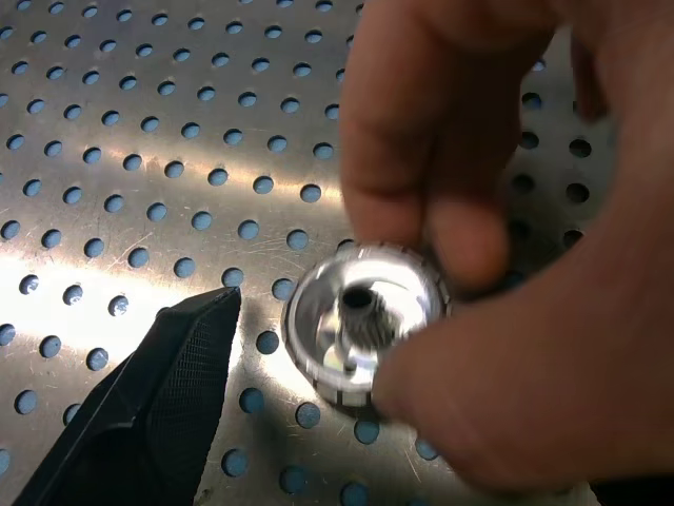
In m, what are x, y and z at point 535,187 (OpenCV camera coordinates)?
(0.065, -0.020, 0.131)

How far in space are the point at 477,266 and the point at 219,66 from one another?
12.0cm

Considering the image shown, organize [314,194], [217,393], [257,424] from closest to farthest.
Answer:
[217,393] < [257,424] < [314,194]

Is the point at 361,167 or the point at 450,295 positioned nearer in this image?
the point at 361,167

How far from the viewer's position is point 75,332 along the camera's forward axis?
12.1 cm

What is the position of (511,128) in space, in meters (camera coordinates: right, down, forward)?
(0.041, -0.028, 0.093)

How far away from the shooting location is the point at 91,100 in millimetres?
155

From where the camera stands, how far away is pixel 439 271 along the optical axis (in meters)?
0.113

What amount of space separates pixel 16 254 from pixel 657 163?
162mm

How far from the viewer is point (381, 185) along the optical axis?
0.095 m

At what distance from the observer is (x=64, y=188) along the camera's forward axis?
14.1cm

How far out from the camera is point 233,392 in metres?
0.112

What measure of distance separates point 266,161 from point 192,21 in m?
0.077

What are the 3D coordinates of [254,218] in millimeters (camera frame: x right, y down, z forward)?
(-24, -10, 131)

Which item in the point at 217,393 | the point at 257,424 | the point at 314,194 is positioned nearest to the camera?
the point at 217,393

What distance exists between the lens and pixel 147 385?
6.3 cm

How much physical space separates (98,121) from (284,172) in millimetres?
74

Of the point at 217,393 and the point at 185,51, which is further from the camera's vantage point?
the point at 185,51

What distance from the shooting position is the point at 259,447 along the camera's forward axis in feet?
0.349

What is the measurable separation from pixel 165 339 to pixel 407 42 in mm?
64

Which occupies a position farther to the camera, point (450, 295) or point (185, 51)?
point (185, 51)

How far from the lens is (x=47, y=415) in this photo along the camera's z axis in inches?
4.44
